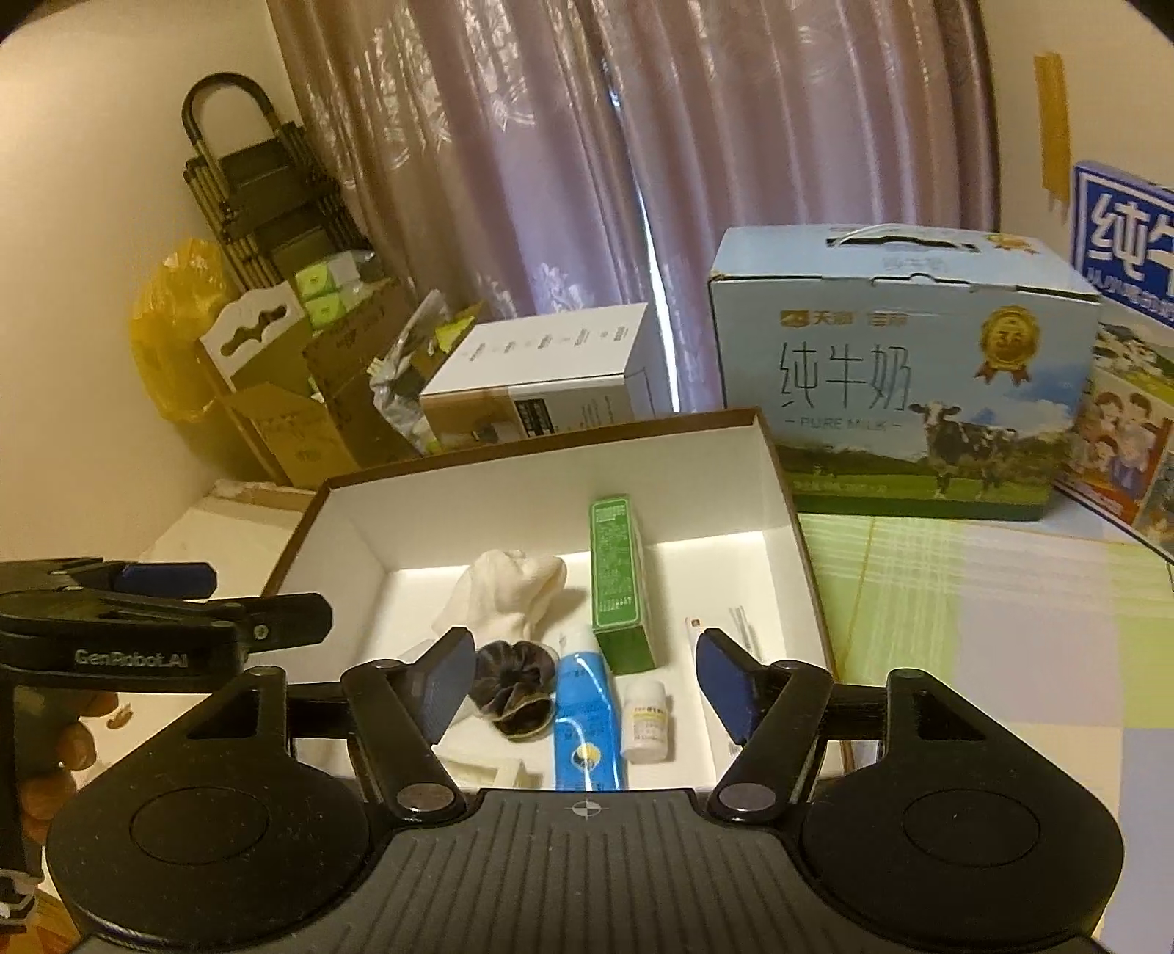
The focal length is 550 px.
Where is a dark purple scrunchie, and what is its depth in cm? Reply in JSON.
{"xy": [514, 683], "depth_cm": 33.3}
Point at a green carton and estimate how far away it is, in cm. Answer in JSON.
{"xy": [617, 580], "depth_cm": 34.6}
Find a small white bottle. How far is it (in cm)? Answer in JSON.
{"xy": [646, 720], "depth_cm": 30.1}
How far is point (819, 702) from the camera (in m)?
0.08
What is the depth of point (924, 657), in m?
0.30
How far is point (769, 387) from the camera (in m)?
0.35
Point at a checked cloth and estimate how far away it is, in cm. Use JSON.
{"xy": [991, 624], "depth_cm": 30.0}
